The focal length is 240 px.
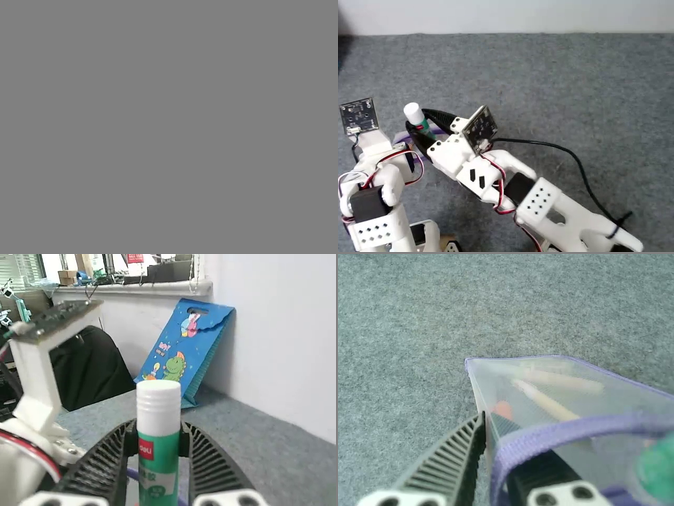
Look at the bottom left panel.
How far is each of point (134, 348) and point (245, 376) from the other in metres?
0.527

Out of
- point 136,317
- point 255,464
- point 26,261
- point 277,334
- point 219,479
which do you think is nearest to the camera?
point 219,479

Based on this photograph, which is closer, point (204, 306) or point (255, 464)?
point (255, 464)

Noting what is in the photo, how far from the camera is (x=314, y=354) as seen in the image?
41.6 cm

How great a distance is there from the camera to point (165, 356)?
62.9 cm

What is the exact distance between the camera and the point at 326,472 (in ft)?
1.183

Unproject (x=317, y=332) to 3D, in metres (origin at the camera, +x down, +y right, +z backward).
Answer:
(-0.081, 0.244, -0.401)

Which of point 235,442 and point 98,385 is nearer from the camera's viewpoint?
point 235,442

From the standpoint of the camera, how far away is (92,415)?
54.2 cm

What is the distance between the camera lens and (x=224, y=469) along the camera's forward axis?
8.8cm

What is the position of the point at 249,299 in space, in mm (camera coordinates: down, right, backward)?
(-166, 157, -486)

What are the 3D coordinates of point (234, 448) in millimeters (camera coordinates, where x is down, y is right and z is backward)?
(120, 109, -419)

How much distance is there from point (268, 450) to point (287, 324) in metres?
0.230

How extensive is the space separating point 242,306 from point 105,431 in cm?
38.8

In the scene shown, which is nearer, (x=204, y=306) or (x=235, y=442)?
(x=235, y=442)

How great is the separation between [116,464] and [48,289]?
205.1 cm

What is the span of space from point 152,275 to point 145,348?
0.248m

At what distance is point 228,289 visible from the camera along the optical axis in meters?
0.523

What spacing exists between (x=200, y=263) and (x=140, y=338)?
389mm

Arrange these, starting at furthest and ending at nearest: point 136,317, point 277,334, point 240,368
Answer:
point 136,317 → point 240,368 → point 277,334

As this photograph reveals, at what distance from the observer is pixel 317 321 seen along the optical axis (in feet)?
1.296

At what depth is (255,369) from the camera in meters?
0.528

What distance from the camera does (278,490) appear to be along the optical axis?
337mm
